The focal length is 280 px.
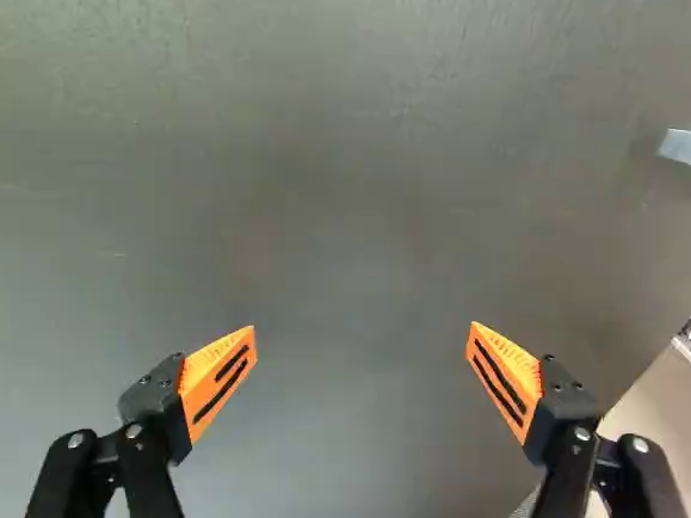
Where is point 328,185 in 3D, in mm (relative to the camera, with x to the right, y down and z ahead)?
(-13, -56, 218)

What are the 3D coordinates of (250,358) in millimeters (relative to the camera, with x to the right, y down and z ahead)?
(-60, 63, 179)

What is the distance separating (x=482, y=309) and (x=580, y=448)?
0.223m

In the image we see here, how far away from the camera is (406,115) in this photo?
0.665 feet

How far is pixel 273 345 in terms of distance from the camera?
27.9 centimetres

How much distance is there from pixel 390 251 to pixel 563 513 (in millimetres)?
201

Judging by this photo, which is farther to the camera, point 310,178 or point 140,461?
point 310,178

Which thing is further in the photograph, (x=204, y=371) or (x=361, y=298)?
(x=361, y=298)

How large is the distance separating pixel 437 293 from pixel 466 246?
2.16 inches

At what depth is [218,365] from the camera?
0.478 ft

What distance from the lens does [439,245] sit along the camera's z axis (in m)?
0.265

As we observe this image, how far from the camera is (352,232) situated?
24.1 centimetres

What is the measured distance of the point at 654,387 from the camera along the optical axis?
710 mm

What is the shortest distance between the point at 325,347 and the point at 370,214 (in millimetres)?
143

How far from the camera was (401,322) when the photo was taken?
0.289m

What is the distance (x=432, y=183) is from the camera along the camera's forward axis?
0.767 ft

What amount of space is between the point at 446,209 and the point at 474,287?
98mm

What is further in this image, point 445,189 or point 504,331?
point 504,331

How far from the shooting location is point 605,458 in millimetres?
94

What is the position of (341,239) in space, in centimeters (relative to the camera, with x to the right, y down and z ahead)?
(-0.3, -1.7, 24.3)

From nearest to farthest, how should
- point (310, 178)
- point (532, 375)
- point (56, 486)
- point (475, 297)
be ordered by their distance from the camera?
point (56, 486) → point (532, 375) → point (310, 178) → point (475, 297)

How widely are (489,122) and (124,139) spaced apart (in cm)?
24.4

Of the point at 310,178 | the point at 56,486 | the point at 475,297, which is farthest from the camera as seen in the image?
the point at 475,297
